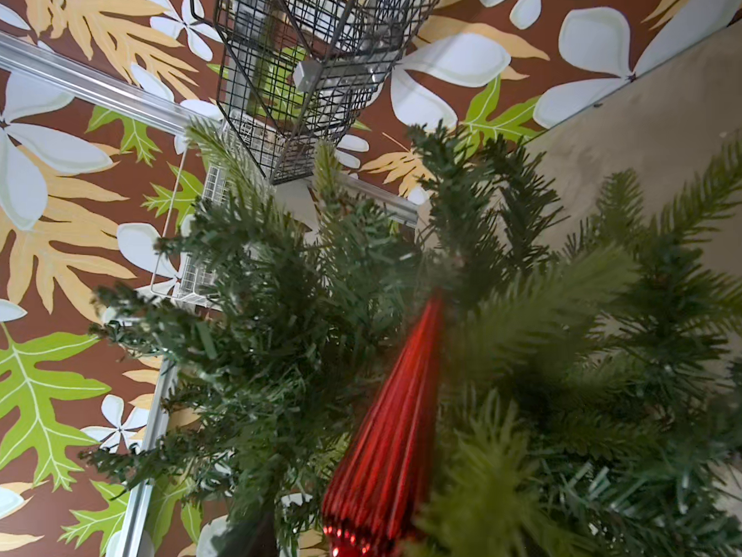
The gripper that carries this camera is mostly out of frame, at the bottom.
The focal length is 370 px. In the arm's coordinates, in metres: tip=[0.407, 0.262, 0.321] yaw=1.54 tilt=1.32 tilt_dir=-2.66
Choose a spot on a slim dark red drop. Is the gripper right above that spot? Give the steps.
Slim dark red drop: pixel (389, 449)
Where the gripper would land: (380, 532)
Gap right in the picture ≈ 0.005 m
Gap up in the picture ≈ 0.018 m
Picture right, in the arm's axes = (cos(yaw), sin(yaw)) = (cos(1.54), sin(1.54)) = (0.031, 1.000)
Picture up, in the arm's axes = (-sin(yaw), cos(yaw)) = (-1.000, 0.031)
Move = gap right · picture right + gap up · picture up = 0.005 · (0.031, 1.000) + 0.018 · (-1.000, 0.031) = (-0.018, 0.006) m
Target = tip + move = (0.407, 0.262) + (-0.018, 0.006) = (0.389, 0.268) m
Length of the move = √((-0.018)² + 0.006²) = 0.019 m
Lined up (within 0.02 m)? 0.019 < 0.02, so yes
